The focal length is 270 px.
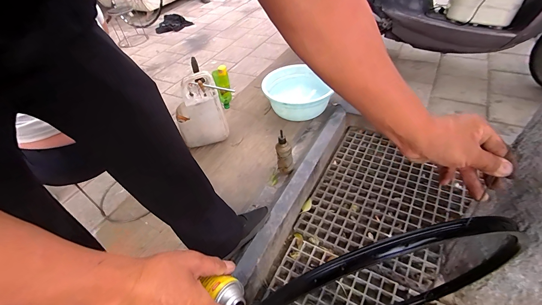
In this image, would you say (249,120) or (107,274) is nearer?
(107,274)

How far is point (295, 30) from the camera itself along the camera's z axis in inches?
11.89

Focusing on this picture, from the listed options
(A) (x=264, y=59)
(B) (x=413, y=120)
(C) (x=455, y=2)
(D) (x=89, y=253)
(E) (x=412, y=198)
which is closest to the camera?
(D) (x=89, y=253)

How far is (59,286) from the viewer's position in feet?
0.87

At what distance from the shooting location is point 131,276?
314mm

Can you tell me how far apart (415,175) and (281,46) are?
1304 mm

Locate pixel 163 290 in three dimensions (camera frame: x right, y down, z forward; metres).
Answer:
(-0.130, 0.168, 0.324)

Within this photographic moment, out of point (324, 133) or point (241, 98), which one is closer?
point (324, 133)

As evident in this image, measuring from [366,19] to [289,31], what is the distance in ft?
0.28

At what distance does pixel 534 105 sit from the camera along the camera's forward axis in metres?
1.20

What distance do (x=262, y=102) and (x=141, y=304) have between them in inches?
50.82

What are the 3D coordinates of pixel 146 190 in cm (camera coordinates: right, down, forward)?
(-29.6, 9.0, 63.9)

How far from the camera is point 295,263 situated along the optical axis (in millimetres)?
925

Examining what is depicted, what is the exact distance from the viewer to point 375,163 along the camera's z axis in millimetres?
1170

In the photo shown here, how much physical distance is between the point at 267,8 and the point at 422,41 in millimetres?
1463

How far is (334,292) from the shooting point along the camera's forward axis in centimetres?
84.9

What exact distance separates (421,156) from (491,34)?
1307 mm

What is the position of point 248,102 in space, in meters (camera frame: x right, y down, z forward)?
(-0.129, -0.289, 1.550)

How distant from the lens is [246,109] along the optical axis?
1.50 metres

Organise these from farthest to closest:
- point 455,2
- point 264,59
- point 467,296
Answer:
point 264,59, point 455,2, point 467,296

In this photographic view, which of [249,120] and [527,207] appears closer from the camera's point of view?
[527,207]

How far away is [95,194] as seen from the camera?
3.679ft

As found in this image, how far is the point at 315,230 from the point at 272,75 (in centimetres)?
81.8
